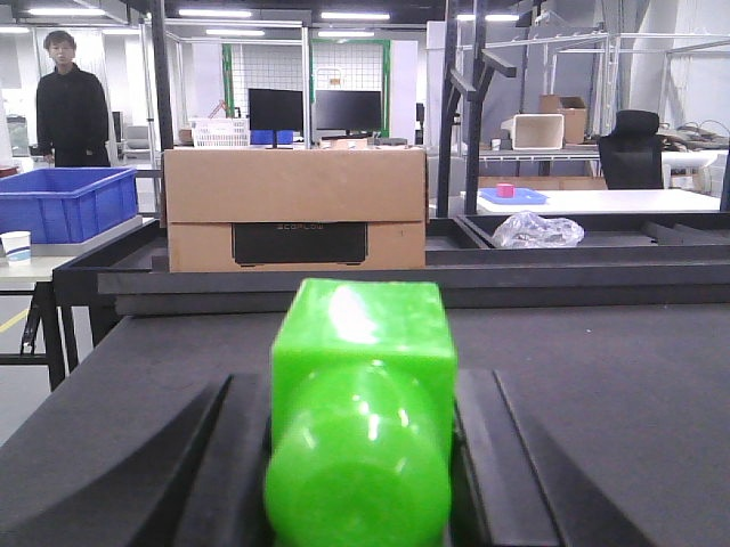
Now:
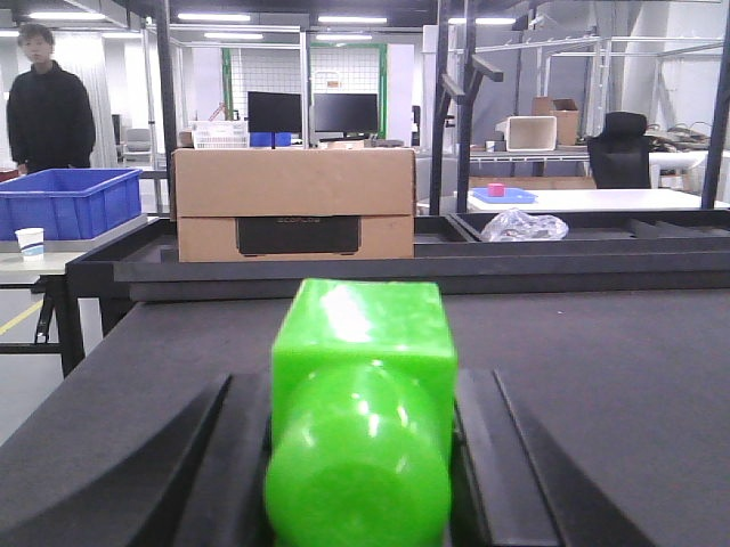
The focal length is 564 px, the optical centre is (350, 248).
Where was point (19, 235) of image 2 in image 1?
[5, 239]
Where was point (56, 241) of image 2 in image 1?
[44, 244]
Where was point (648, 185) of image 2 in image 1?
[660, 185]
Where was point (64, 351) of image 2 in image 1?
[51, 363]
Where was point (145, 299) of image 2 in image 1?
[133, 312]
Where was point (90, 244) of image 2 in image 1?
[80, 248]
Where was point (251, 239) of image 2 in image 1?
[248, 248]
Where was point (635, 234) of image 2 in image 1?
[656, 239]
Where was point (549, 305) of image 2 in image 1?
[573, 321]
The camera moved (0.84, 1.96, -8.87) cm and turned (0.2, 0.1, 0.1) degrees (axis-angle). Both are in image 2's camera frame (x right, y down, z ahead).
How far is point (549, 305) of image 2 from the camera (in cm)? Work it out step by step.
In image 1: (573, 321)
Lens distortion: small
Corrected for the turn = (573, 321) rotated by (-0.2, -0.1, -0.1) degrees = (572, 323)
Parallax in x = 572 - 549 = 23 px
Pixels from centre = 572 - 350 = 222 px
Depth = (focal length * move right - pixels from centre * move ahead) / parallax = (564 * 0.84 - 222 * (-8.87)) / 23 = (473.76 - (-1969.14)) / 23 = 2442.9 / 23 = 106.2 cm
